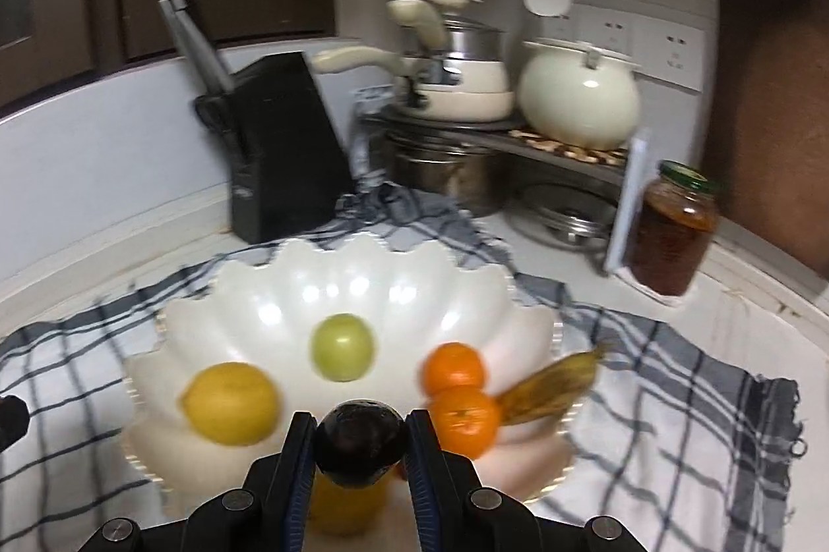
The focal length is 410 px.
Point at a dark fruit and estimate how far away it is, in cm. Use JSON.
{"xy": [362, 438], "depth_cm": 11.2}
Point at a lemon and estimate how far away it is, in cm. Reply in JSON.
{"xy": [230, 402], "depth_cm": 22.5}
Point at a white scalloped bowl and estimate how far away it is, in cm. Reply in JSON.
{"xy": [417, 301], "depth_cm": 34.1}
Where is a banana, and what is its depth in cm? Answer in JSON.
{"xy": [545, 393], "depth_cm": 19.4}
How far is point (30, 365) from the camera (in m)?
0.326
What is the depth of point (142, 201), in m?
0.462
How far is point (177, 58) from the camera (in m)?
0.429
